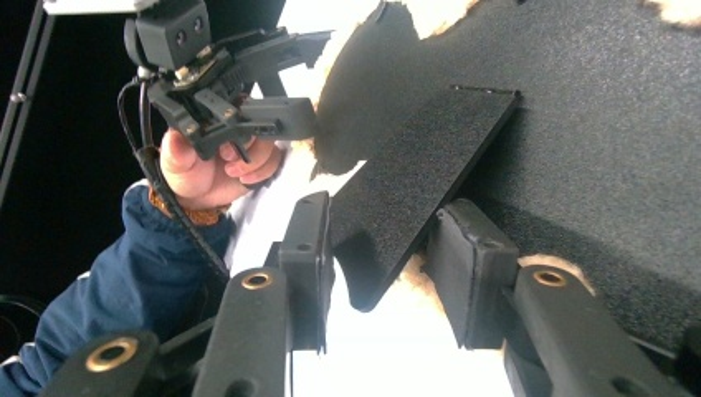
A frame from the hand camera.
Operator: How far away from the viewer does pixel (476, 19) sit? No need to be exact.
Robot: 0.16 meters, roughly.
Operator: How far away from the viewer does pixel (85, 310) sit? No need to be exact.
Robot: 0.32 meters, roughly.
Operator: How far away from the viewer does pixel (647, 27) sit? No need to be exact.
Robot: 0.10 meters, roughly.
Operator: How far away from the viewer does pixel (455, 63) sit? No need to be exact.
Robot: 0.17 meters, roughly.
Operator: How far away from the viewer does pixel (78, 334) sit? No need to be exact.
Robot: 0.33 meters, roughly.
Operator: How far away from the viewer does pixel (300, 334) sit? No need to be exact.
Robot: 0.07 meters, roughly.
